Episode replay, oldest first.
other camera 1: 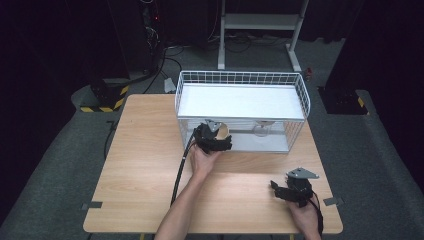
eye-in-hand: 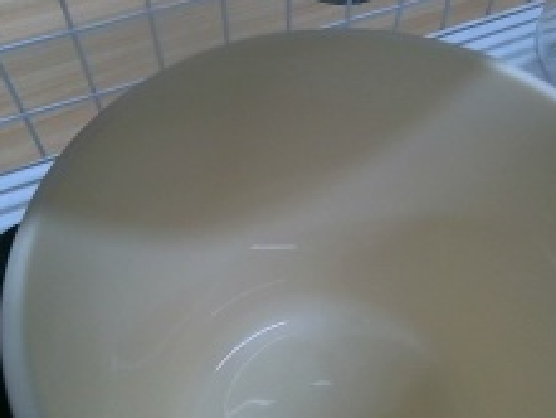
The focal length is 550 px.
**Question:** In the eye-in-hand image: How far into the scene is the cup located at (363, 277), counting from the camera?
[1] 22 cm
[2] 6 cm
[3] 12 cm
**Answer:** 3

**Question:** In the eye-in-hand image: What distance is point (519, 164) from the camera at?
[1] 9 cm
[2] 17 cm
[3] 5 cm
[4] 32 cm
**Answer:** 1

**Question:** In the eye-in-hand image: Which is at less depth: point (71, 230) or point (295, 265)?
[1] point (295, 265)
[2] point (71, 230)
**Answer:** 2

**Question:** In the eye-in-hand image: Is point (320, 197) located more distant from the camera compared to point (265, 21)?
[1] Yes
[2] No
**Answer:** 2

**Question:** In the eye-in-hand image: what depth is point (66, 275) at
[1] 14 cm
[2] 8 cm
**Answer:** 2

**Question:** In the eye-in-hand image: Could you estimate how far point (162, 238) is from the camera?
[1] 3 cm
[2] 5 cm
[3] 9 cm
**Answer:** 3

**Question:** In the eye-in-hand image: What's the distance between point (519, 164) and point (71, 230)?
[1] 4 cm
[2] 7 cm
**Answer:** 2

